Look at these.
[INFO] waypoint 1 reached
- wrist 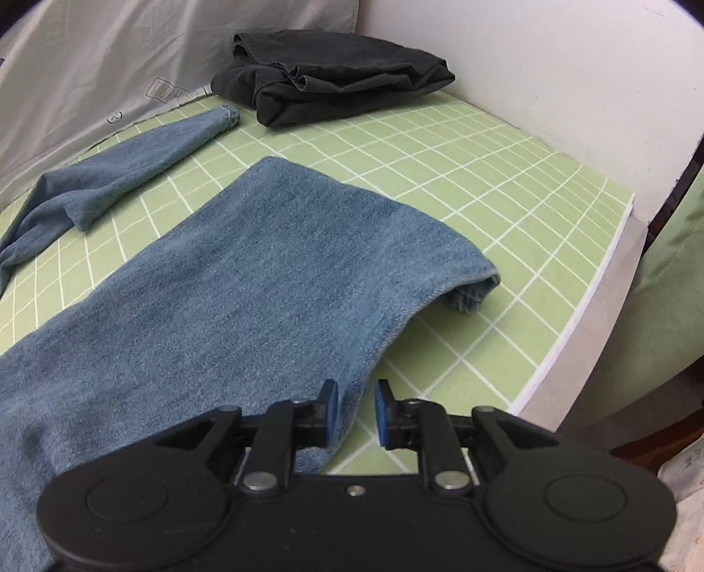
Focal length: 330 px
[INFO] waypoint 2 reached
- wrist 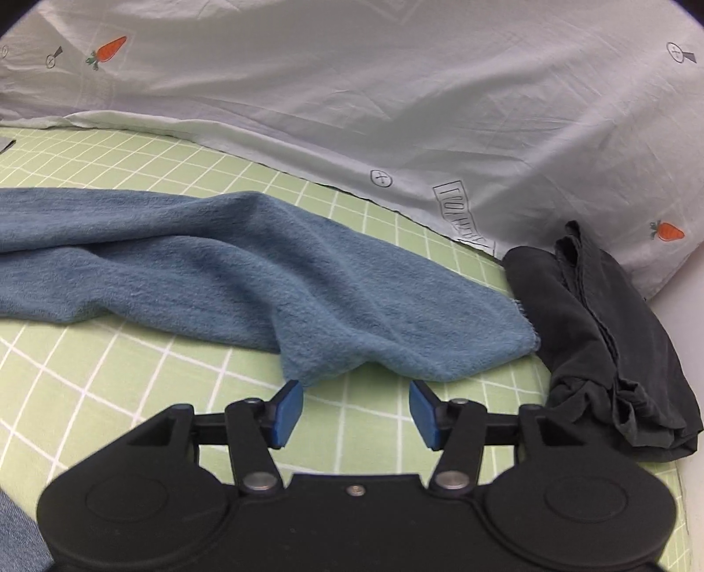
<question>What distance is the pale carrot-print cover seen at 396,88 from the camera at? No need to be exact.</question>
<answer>0.31 metres</answer>
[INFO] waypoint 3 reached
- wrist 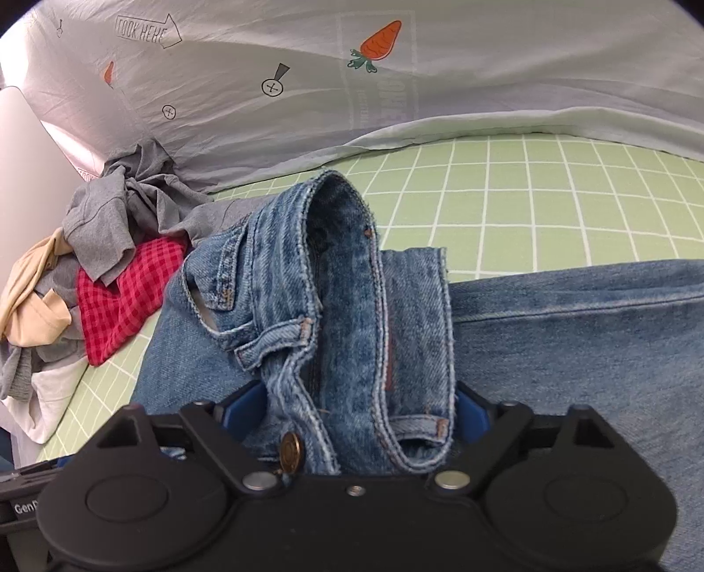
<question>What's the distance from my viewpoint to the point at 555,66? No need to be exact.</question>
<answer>0.21 metres</answer>
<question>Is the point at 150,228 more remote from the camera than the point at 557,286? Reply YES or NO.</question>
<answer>YES</answer>
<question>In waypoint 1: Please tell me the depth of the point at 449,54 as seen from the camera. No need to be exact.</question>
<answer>0.43 metres</answer>
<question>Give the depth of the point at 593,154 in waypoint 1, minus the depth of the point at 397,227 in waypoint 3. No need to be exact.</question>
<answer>0.10 metres</answer>
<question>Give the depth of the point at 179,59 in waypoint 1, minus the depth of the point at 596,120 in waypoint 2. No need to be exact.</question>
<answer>0.11 metres</answer>
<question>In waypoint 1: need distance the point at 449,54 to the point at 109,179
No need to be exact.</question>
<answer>0.55 metres</answer>
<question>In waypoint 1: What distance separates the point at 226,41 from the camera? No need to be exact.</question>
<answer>0.39 metres</answer>
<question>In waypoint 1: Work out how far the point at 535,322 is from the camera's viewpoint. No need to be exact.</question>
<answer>0.22 metres</answer>
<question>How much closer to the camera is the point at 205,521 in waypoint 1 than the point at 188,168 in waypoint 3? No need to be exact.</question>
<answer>0.41 metres</answer>
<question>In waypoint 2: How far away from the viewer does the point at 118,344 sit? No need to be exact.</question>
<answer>0.16 metres</answer>
